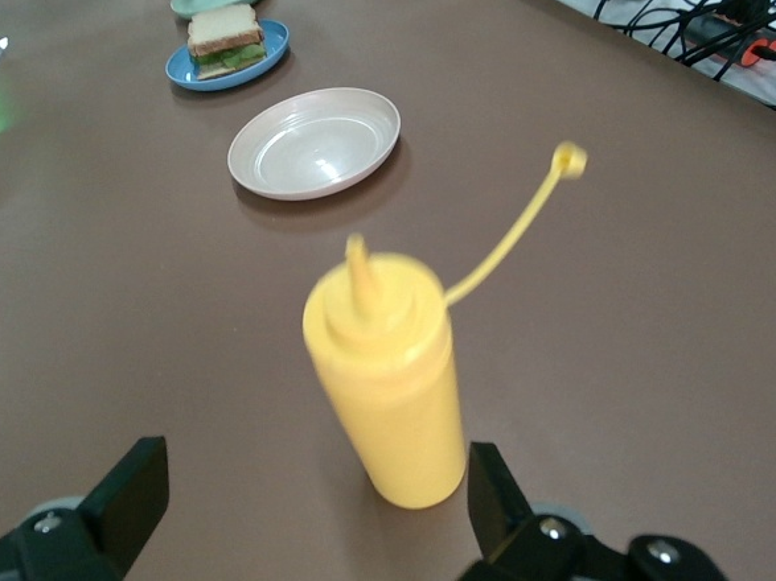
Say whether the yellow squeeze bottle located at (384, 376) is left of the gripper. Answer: No.
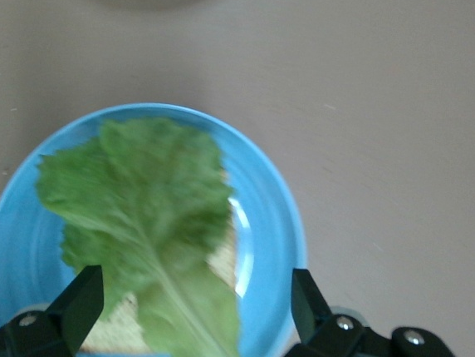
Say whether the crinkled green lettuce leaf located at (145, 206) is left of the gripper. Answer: Yes.
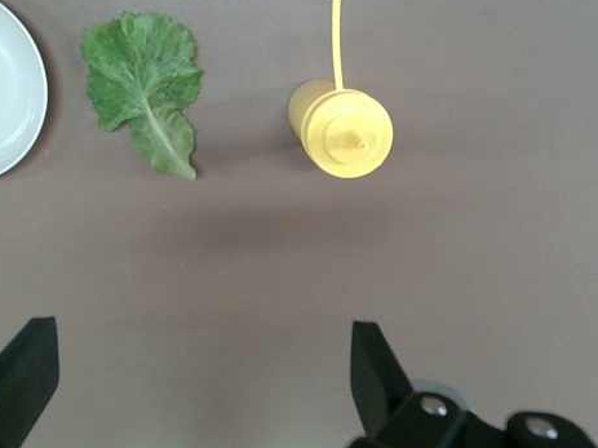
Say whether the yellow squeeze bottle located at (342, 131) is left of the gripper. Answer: No.
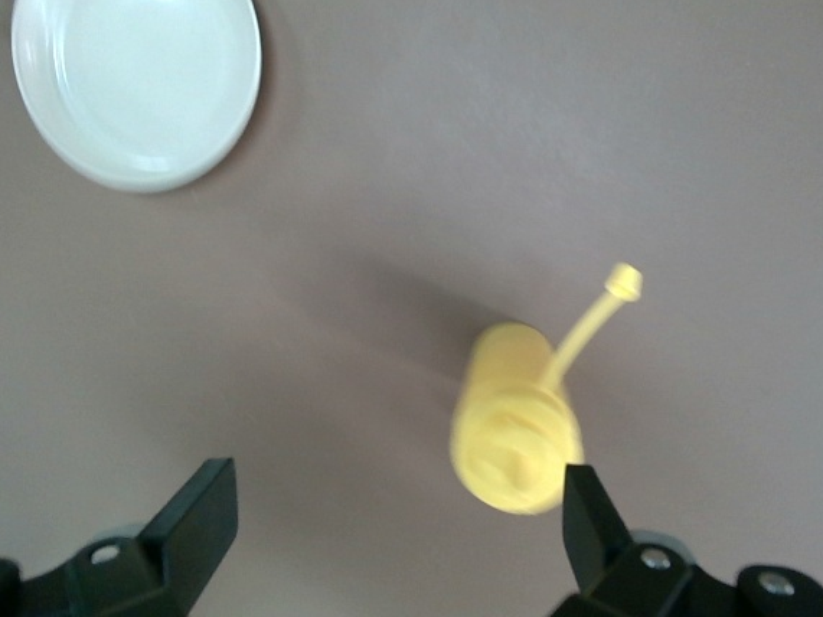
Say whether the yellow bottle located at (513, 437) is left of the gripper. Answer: No.
